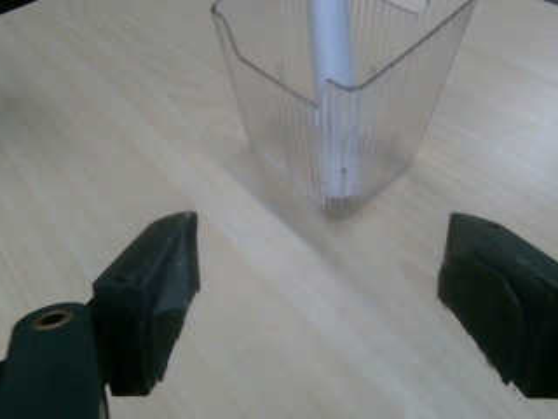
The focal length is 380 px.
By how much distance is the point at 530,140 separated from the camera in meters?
0.272

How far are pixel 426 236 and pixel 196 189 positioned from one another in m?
0.158

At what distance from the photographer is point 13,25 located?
0.429m

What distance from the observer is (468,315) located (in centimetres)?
8.8

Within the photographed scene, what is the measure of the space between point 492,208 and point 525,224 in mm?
21

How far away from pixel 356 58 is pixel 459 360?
19.7 cm

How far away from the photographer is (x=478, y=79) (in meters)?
0.315

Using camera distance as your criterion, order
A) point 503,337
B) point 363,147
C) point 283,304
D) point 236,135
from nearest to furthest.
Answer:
point 503,337 → point 363,147 → point 283,304 → point 236,135

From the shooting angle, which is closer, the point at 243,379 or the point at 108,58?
the point at 243,379

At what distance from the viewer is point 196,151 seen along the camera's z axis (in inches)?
11.51

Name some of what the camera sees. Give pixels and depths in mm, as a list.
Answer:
- stick (332, 44): 216 mm
- cup (344, 96): 160 mm

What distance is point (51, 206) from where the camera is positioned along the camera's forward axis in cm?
27.3

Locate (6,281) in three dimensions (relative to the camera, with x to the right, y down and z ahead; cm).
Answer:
(-17.3, 4.6, 24.1)

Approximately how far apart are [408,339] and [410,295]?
0.98 inches

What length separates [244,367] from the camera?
200 millimetres

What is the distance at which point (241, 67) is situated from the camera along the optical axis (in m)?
0.214

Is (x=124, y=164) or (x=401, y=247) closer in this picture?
(x=401, y=247)

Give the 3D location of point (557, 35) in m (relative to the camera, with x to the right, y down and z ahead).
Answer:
(0.255, -0.159, 0.340)
